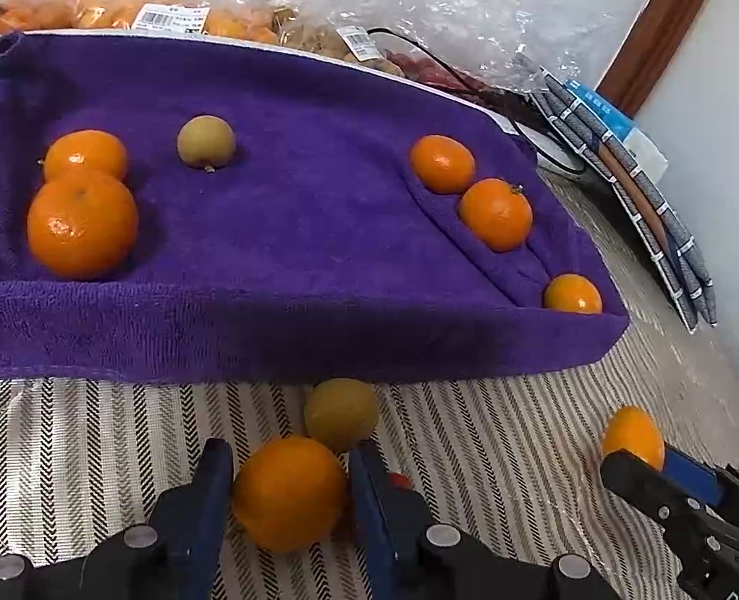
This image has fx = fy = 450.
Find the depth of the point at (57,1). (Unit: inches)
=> It's roughly 9.3 in from the lens.
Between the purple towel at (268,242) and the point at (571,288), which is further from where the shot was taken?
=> The point at (571,288), it's more distant.
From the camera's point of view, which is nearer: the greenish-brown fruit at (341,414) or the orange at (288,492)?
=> I'd say the orange.
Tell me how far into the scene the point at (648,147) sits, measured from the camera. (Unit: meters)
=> Roughly 0.418 m from the viewpoint.
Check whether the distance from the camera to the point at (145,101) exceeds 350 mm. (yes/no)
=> no
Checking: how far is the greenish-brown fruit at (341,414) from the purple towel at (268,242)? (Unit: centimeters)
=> Around 8.6 cm, point to point.
